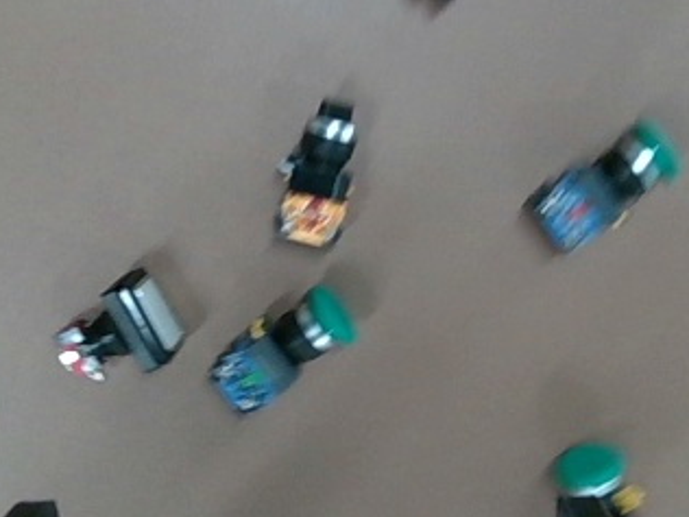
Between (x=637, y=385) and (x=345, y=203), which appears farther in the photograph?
(x=637, y=385)

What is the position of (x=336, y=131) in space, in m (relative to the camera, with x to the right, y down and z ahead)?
(-0.004, -0.067, 0.440)

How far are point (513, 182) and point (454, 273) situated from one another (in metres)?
0.06

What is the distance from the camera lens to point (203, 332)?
490 millimetres

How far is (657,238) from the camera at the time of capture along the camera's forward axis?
19.35 inches

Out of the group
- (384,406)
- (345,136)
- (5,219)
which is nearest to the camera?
(345,136)

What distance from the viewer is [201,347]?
492mm

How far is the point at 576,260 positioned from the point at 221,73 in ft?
0.76

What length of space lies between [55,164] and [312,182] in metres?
0.14

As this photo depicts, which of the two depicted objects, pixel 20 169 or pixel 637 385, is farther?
pixel 637 385

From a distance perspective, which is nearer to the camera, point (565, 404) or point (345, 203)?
point (345, 203)

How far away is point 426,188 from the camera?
478 mm

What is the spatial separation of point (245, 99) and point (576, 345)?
24.2cm

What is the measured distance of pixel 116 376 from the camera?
1.619 ft

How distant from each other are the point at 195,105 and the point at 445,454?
253mm

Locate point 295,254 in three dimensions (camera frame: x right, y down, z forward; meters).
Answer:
(-0.028, -0.003, 0.482)

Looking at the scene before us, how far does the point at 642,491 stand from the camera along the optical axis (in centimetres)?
52.7

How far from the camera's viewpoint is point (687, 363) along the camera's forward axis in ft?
1.67

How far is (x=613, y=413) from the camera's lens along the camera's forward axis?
515 millimetres

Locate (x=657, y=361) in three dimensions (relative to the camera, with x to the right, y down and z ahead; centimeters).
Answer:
(18.9, 6.2, 50.9)

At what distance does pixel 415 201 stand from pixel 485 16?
0.11 metres

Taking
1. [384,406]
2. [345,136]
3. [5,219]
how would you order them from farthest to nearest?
[384,406] > [5,219] > [345,136]

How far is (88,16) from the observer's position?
44.8 cm
